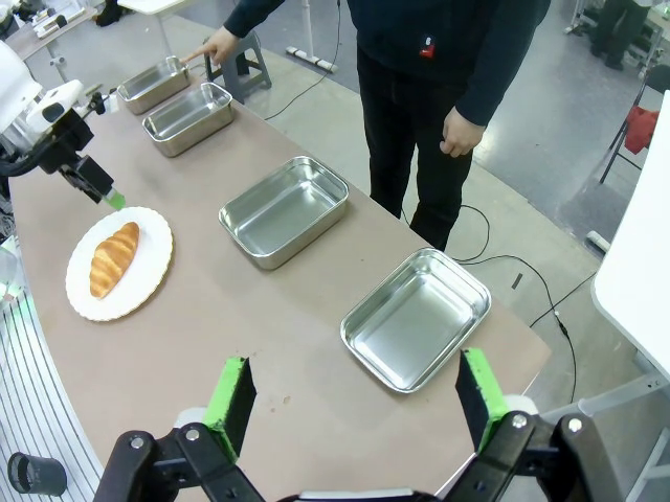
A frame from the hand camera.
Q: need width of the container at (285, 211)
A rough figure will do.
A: About 19 centimetres.
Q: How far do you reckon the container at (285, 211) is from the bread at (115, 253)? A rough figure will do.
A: About 30 centimetres.
